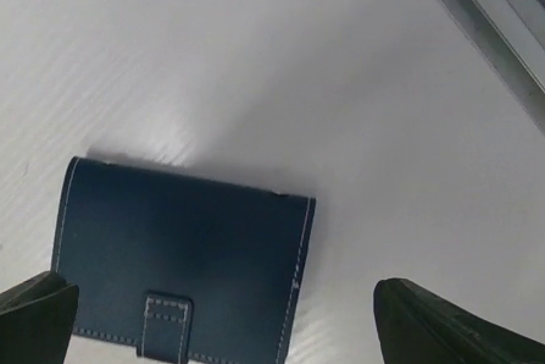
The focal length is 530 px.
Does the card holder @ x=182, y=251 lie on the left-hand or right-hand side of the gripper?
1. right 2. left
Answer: 2. left
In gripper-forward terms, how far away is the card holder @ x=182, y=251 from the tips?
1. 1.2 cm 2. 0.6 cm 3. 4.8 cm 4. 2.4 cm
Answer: 3. 4.8 cm
